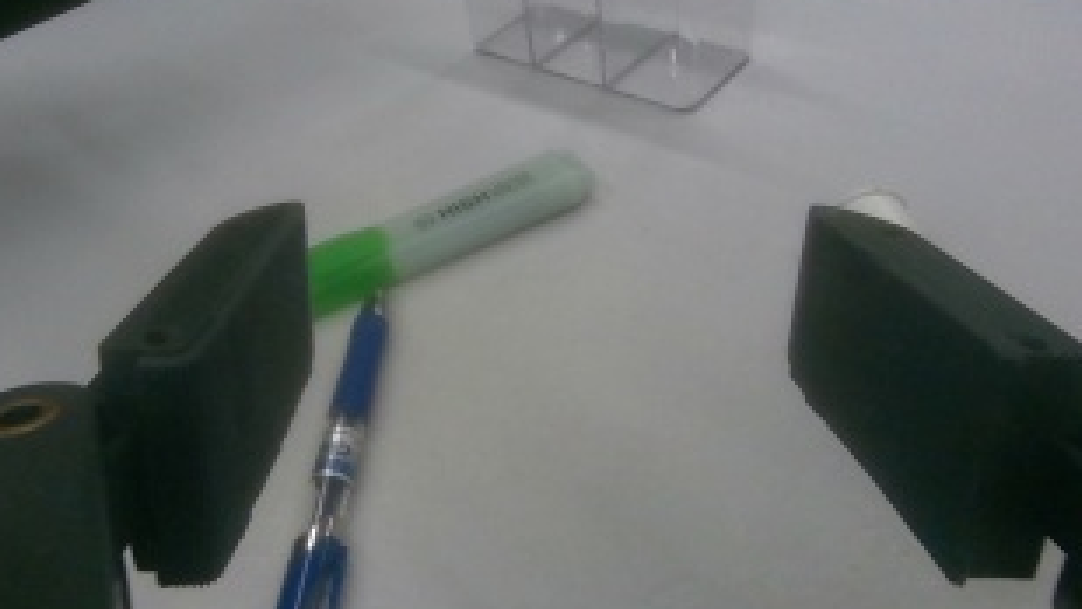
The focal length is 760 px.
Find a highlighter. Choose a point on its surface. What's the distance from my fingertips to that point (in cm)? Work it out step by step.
Where the fingertips would meet: pixel (542, 243), depth ≈ 11.2 cm
Highlighter: pixel (362, 260), depth ≈ 26.0 cm
Forward = object depth - fingertip depth = 26.0 - 11.2 = 14.8 cm
Right of the fingertips ≈ -5.0 cm
Down from the fingertips ≈ 1.4 cm
Total distance = √(forward² + right² + down²) = √(14.8² + (-5.0)² + 1.4²) = 15.7 cm
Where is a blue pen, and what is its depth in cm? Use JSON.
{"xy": [320, 554], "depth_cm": 18.6}
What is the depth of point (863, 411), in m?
0.085
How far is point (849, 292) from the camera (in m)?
0.086
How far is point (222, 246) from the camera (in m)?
0.085
